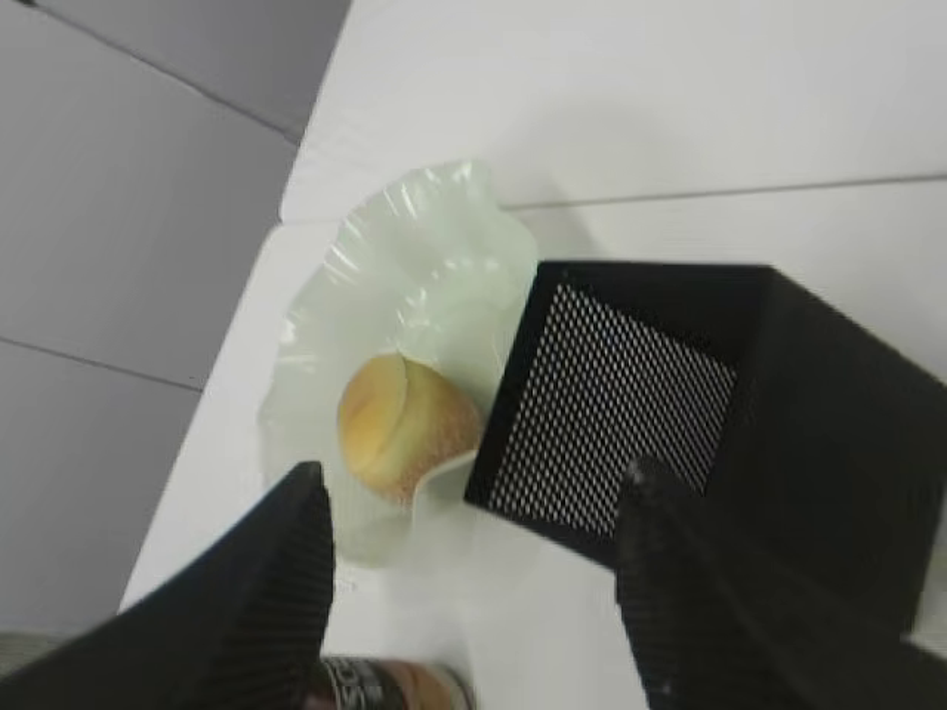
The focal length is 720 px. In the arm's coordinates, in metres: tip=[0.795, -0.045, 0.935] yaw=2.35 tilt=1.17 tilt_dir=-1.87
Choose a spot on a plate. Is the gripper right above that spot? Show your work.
Plate: pixel (425, 274)
Going straight down, the gripper lands at: (857, 589)
Gap right in the image ~ -0.194 m
Gap up in the image ~ 0.205 m
Image right, in the arm's axes = (cos(yaw), sin(yaw)) = (cos(2.35), sin(2.35)) = (-0.703, 0.711)
Image up, in the arm's axes = (-sin(yaw), cos(yaw)) = (-0.711, -0.703)
Move = gap right * image right + gap up * image up = -0.194 * (-0.703, 0.711) + 0.205 * (-0.711, -0.703) = (-0.009, -0.282) m
Target = tip + move = (0.795, -0.045) + (-0.009, -0.282) = (0.786, -0.327) m
Length of the move = sqrt((-0.009)**2 + (-0.282)**2) = 0.282 m
Lined up (within 0.02 m)? 0.282 >= 0.02, so no
